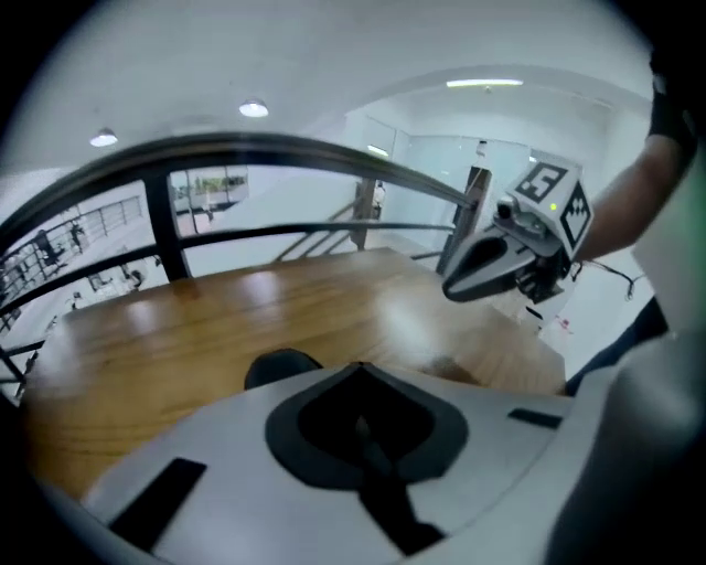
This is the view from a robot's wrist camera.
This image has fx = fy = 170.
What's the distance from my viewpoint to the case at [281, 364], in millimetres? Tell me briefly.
Relative to the camera, the case at [281, 364] sits at a depth of 122 mm.
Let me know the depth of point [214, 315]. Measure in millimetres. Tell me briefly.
The z-distance from the camera to point [214, 315] is 210 mm.
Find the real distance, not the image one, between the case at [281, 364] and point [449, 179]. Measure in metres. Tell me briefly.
The real-world distance between the case at [281, 364] and point [449, 179] is approximately 3.897 m.
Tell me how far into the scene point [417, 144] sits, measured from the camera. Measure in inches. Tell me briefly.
Relative to the camera, point [417, 144] sits at a depth of 118.6 in.
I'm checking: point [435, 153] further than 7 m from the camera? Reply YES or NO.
NO
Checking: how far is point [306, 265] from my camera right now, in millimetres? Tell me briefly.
Point [306, 265] lies at roughly 379 mm from the camera.
